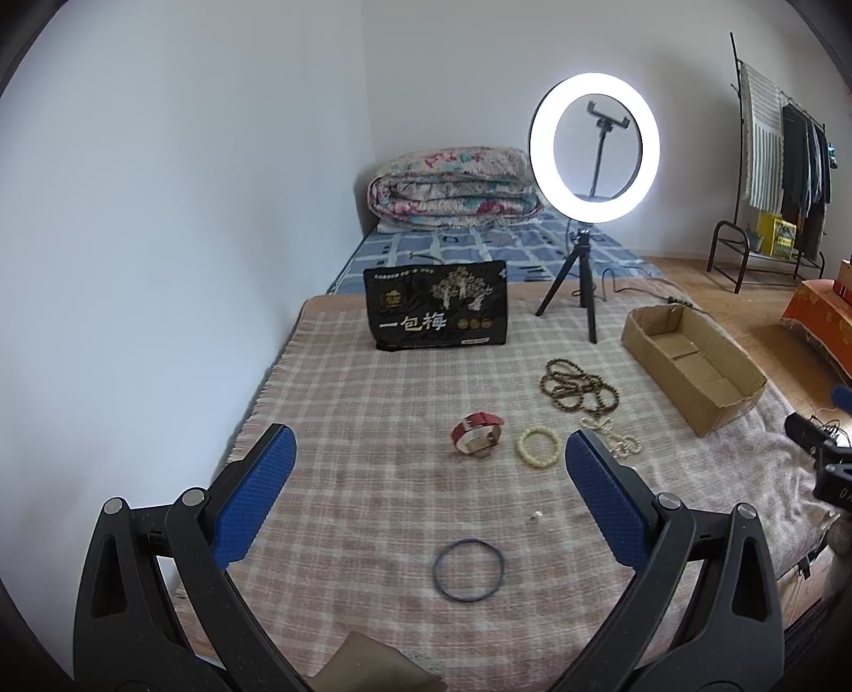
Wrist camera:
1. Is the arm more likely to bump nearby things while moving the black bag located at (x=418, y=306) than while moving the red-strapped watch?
yes
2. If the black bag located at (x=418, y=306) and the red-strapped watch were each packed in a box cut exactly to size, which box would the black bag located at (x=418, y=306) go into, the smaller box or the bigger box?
the bigger box
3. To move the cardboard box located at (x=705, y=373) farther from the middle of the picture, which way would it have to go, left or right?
right
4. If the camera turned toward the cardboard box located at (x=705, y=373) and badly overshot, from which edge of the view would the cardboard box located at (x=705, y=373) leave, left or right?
left
